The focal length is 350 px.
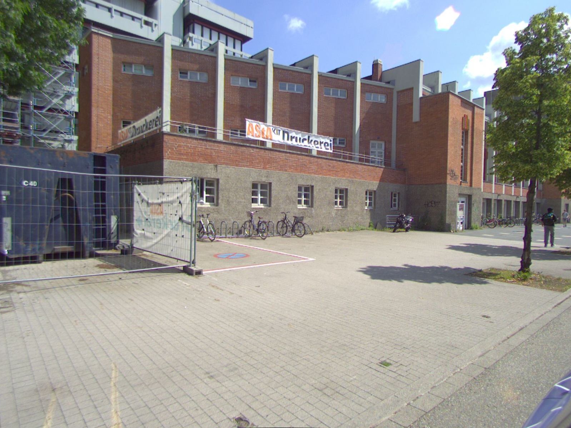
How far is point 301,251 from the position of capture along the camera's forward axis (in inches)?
443

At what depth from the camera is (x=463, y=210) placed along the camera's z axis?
77.9 ft

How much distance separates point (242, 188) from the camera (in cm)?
1613

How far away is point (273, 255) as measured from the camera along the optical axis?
33.3 ft

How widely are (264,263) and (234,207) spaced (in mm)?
7289

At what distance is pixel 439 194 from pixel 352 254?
610 inches

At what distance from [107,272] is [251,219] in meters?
8.59

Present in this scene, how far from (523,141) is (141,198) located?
382 inches

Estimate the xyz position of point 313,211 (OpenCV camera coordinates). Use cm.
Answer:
(154, -13, 1924)

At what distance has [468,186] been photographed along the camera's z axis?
25493 millimetres

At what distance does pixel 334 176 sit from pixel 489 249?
29.1ft

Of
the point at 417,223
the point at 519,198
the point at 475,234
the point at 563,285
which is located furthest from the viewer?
the point at 519,198

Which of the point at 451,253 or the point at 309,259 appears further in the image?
the point at 451,253

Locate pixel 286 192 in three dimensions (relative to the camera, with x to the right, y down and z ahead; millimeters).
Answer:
(20, -1061, 17849)

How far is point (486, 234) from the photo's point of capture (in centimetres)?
2142

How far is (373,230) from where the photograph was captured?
818 inches

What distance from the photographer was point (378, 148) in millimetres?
26142

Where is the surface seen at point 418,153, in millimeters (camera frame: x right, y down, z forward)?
(9329, -4078, 24964)

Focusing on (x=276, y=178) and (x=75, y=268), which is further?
(x=276, y=178)

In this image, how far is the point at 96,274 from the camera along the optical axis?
646 centimetres

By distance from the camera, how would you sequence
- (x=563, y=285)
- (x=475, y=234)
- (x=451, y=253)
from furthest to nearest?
(x=475, y=234) > (x=451, y=253) > (x=563, y=285)

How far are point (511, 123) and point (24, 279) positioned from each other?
11.2 m

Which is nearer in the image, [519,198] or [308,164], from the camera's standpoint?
[308,164]
